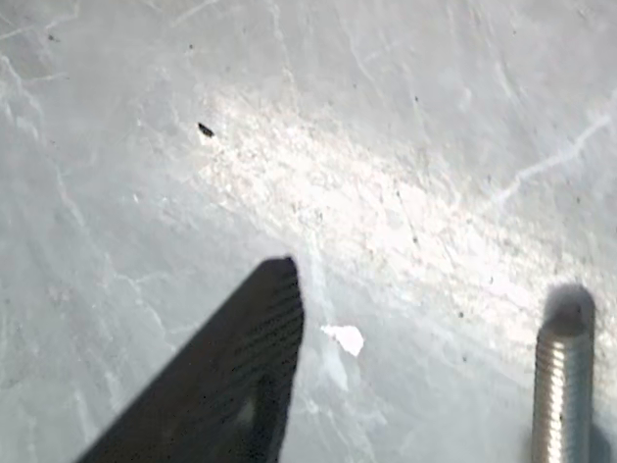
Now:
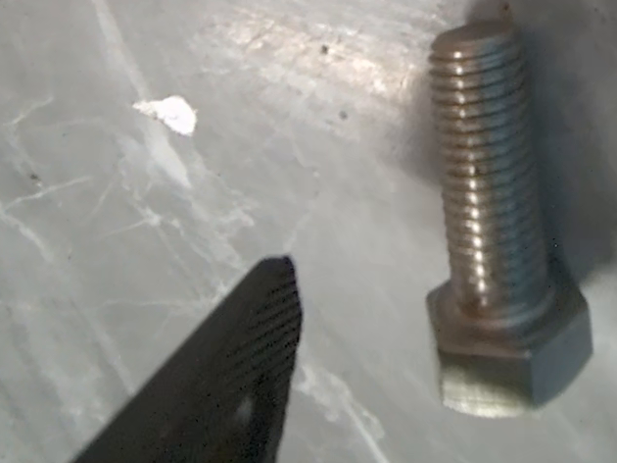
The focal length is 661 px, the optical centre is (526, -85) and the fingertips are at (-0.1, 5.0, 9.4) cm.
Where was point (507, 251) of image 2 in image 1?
out of view
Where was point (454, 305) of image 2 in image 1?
out of view
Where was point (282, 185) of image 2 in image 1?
[412, 399]
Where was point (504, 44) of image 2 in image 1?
[584, 344]
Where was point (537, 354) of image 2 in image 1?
out of view
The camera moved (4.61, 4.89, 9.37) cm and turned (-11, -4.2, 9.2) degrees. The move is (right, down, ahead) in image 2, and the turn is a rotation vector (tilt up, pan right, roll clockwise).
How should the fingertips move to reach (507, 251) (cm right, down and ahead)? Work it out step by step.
Same point in image 1: out of view, so can't triangulate
Estimated depth ~ 9.8 cm
Right of the camera ~ -0.3 cm
Down from the camera ~ 4.7 cm
Offset = (right, down, depth) - fingertips = (-0.3, 4.7, 9.8) - (-0.1, 5.0, 9.4) = (-0.2, -0.3, 0.4) cm
Would closing now pinch that exact spot? maybe
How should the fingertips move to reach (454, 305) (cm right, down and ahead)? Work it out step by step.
Same point in image 1: out of view, so can't triangulate
Estimated depth ~ 10.3 cm
Right of the camera ~ -1.1 cm
Down from the camera ~ 5.7 cm
Offset = (right, down, depth) - fingertips = (-1.1, 5.7, 10.3) - (-0.1, 5.0, 9.4) = (-1.0, 0.7, 0.9) cm
Would closing now pinch that exact spot? yes
